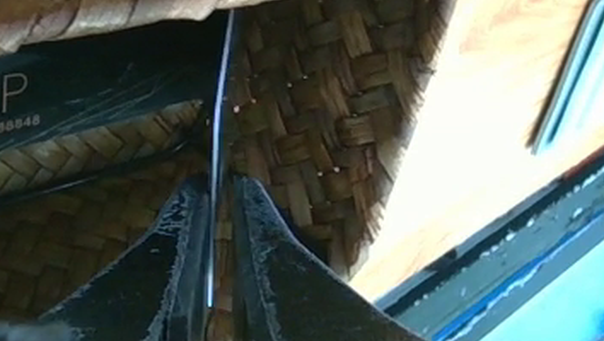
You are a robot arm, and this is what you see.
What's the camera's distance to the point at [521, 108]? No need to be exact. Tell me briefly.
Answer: The depth at the point at [521, 108] is 43 centimeters.
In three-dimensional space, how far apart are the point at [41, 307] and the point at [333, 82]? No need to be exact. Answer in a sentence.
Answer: As the crow flies, the point at [41, 307] to the point at [333, 82] is 9 centimeters.
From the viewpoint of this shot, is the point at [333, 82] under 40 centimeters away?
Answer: Yes.
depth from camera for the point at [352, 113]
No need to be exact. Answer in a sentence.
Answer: From the viewpoint of this photo, the point at [352, 113] is 19 centimeters away.
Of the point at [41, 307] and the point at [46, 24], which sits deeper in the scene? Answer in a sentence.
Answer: Comparing the point at [46, 24] and the point at [41, 307], the more distant object is the point at [41, 307].
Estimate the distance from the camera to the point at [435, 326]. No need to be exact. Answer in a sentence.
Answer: Along the camera's viewing axis, the point at [435, 326] is 53 centimeters out.
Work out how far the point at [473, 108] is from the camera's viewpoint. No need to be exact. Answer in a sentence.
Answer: In this image, the depth of the point at [473, 108] is roughly 38 centimeters.
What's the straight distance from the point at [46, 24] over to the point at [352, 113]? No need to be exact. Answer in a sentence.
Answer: The Euclidean distance from the point at [46, 24] to the point at [352, 113] measures 11 centimeters.
